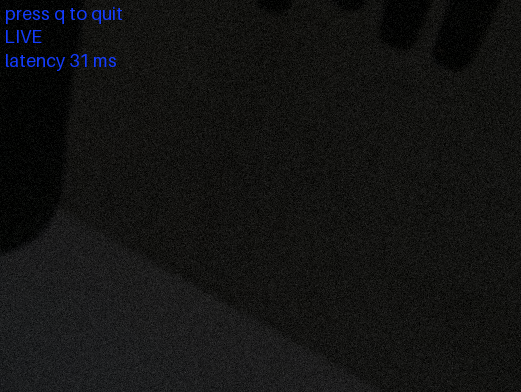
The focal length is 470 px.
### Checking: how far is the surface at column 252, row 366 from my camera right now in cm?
59.2 centimeters

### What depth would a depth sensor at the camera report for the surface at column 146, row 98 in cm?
70.6 centimeters

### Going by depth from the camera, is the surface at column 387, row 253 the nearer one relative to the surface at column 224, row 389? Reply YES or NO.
NO

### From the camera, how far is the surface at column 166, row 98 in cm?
69.6 centimeters

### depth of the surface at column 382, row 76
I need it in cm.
59.9 centimeters

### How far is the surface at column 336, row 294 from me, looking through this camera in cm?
65.6 centimeters

